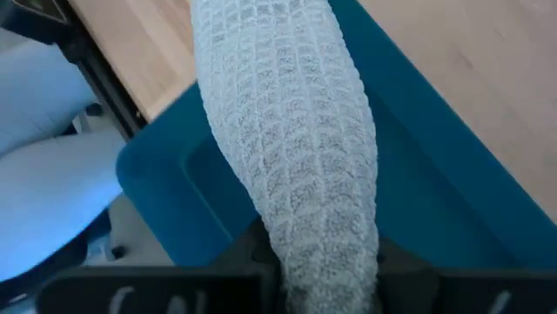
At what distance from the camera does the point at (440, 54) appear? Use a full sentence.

The camera is separated from the point at (440, 54) by 21.3 centimetres.

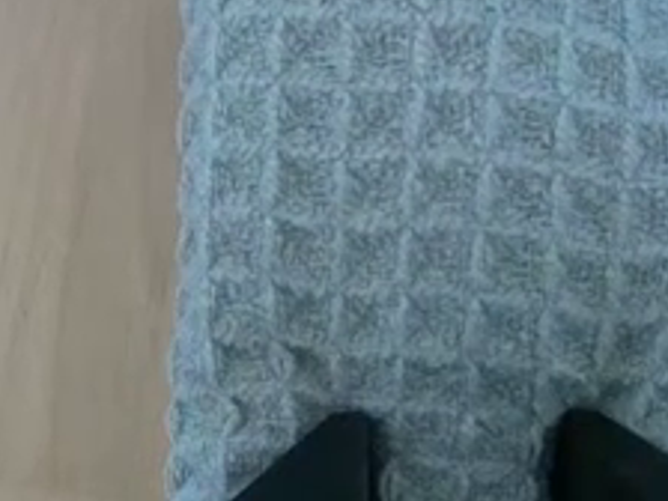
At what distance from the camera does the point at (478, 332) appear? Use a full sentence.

The camera is separated from the point at (478, 332) by 10.1 centimetres.

